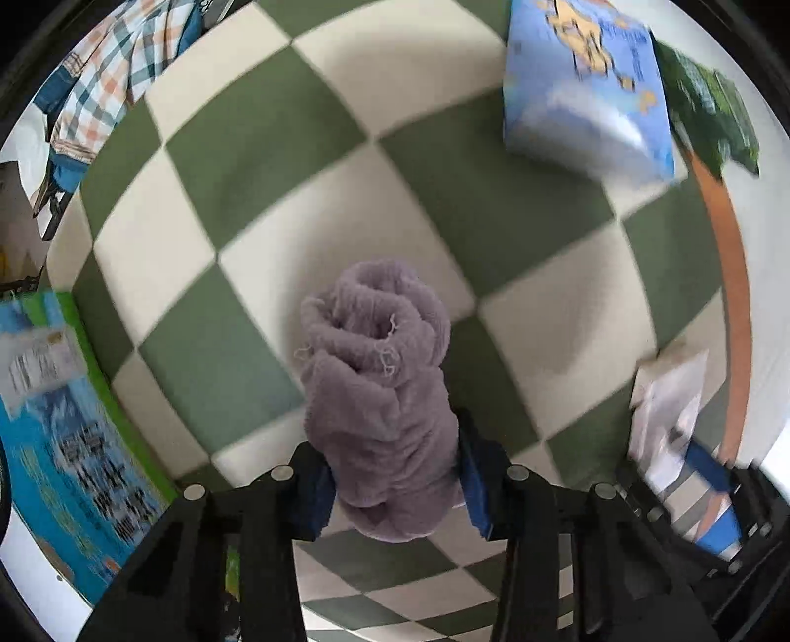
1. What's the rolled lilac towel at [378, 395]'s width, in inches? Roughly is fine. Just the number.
2
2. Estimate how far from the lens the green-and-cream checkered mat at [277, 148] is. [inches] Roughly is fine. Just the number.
4
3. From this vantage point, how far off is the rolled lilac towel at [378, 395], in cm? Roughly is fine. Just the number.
8
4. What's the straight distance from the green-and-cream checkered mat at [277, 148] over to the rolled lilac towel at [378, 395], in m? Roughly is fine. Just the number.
0.10
